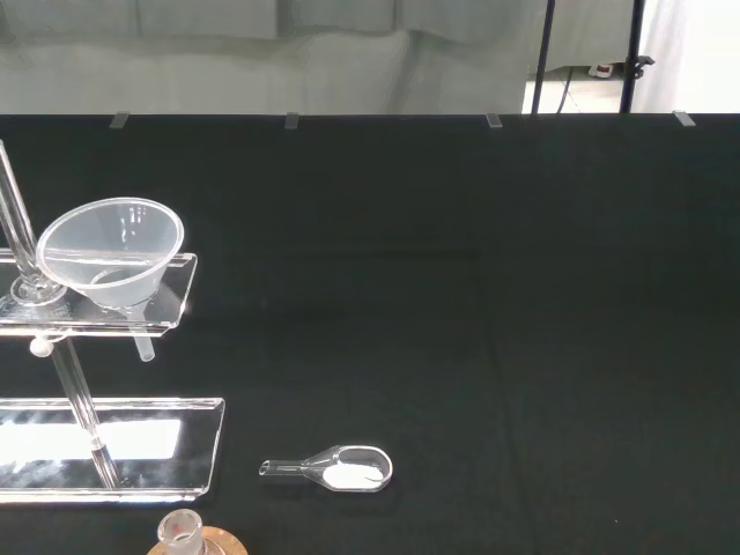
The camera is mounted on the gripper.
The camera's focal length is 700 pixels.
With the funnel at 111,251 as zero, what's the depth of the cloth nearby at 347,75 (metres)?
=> Roughly 0.878 metres farther from the camera.
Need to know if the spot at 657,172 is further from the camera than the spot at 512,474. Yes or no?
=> yes
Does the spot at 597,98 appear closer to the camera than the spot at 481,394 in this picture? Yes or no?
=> no
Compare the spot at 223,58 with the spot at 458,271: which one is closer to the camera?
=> The spot at 458,271, I think.
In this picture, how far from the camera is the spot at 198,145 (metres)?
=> Around 0.973 metres.
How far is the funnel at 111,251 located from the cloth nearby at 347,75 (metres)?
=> Straight line: 0.963 metres.
